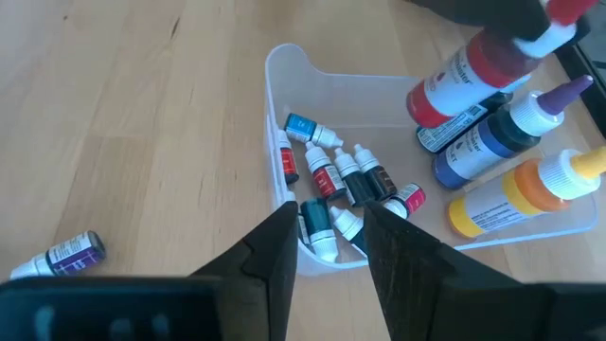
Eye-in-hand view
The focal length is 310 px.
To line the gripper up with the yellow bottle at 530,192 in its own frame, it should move 13.1 cm to the right and 2.3 cm down.
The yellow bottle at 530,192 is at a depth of 18.8 cm.
